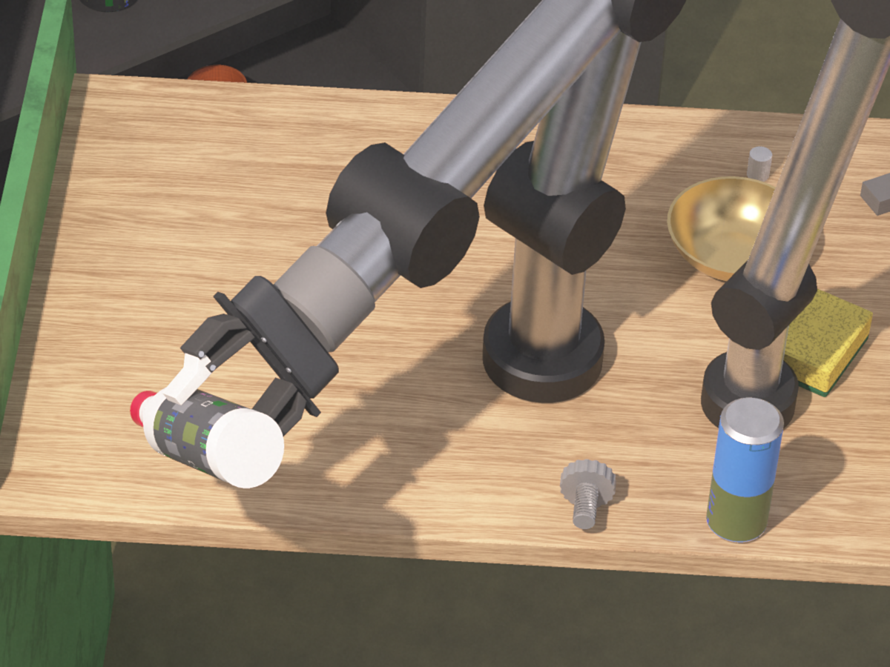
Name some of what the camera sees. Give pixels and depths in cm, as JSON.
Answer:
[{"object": "bowl", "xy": [719, 222], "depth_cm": 284.6}, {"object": "can", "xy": [744, 469], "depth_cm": 250.5}]

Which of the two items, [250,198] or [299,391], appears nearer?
[299,391]

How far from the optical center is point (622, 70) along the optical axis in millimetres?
2479

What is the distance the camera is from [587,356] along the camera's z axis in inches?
105.45

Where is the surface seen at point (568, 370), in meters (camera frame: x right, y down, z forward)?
(0.110, 0.033, 2.665)

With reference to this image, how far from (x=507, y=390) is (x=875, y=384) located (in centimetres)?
33.5

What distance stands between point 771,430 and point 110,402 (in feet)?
1.962

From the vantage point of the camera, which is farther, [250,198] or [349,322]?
[250,198]

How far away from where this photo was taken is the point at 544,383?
8.731 feet

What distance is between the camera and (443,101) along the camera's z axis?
2.965 meters

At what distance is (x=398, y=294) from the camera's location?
2774 mm

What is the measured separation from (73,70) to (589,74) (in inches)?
27.34

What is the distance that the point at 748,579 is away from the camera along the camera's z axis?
3624 mm

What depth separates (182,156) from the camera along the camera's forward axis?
2897mm

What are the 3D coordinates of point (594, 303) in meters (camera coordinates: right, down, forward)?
(0.138, -0.028, 2.775)

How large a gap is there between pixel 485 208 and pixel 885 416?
16.42 inches

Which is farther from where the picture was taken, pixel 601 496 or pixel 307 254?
pixel 601 496

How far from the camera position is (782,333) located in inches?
102.30
